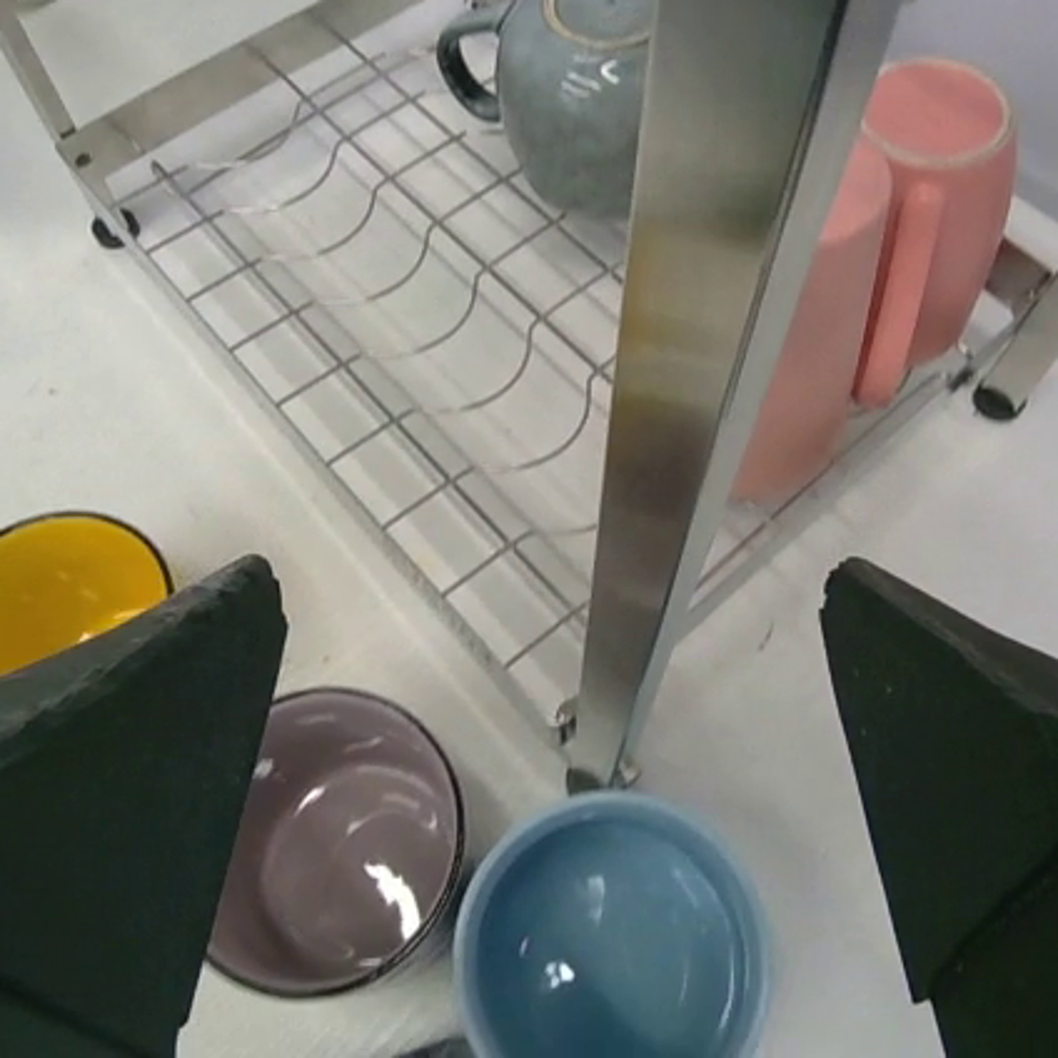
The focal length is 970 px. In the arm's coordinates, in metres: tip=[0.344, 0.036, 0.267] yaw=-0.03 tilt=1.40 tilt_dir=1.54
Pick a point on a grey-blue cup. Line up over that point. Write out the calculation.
Grey-blue cup: at (612, 939)
Going straight down, the gripper lands at: (565, 801)
Gap right in the picture ≈ 0.014 m
Gap up in the picture ≈ -0.037 m
Picture right, in the arm's axes = (cos(yaw), sin(yaw)) = (cos(-0.03), sin(-0.03)) = (1.000, -0.030)
Picture up, in the arm's axes = (-sin(yaw), cos(yaw)) = (0.030, 1.000)
Move = gap right × picture right + gap up × picture up = 0.014 × (1.000, -0.030) + (-0.037) × (0.030, 1.000) = (0.013, -0.037) m
Target = tip + move = (0.344, 0.036) + (0.013, -0.037) = (0.357, -0.001) m
Length of the move = √(0.013² + (-0.037)²) = 0.039 m
Already lined up (within 0.02 m)? 0.039 ≥ 0.02, so no
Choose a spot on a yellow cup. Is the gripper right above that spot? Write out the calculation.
Yellow cup: at (56, 577)
Going straight down, the gripper lands at: (565, 801)
Gap right in the picture ≈ -0.192 m
Gap up in the picture ≈ 0.085 m
Picture right, in the arm's axes = (cos(yaw), sin(yaw)) = (cos(-0.03), sin(-0.03)) = (1.000, -0.030)
Picture up, in the arm's axes = (-sin(yaw), cos(yaw)) = (0.030, 1.000)
Move = gap right × picture right + gap up × picture up = -0.192 × (1.000, -0.030) + 0.085 × (0.030, 1.000) = (-0.189, 0.091) m
Target = tip + move = (0.344, 0.036) + (-0.189, 0.091) = (0.155, 0.127) m
Length of the move = √((-0.189)² + 0.091²) = 0.210 m
Lined up (within 0.02 m)? 0.210 ≥ 0.02, so no
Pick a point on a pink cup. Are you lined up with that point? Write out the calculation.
Pink cup: at (939, 121)
Going straight down, the gripper lands at: (565, 801)
Gap right in the picture ≈ 0.133 m
Gap up in the picture ≈ 0.217 m
Picture right, in the arm's axes = (cos(yaw), sin(yaw)) = (cos(-0.03), sin(-0.03)) = (1.000, -0.030)
Picture up, in the arm's axes = (-sin(yaw), cos(yaw)) = (0.030, 1.000)
Move = gap right × picture right + gap up × picture up = 0.133 × (1.000, -0.030) + 0.217 × (0.030, 1.000) = (0.140, 0.213) m
Target = tip + move = (0.344, 0.036) + (0.140, 0.213) = (0.484, 0.249) m
Length of the move = √(0.140² + 0.213²) = 0.255 m
Lined up (within 0.02 m)? 0.255 ≥ 0.02, so no
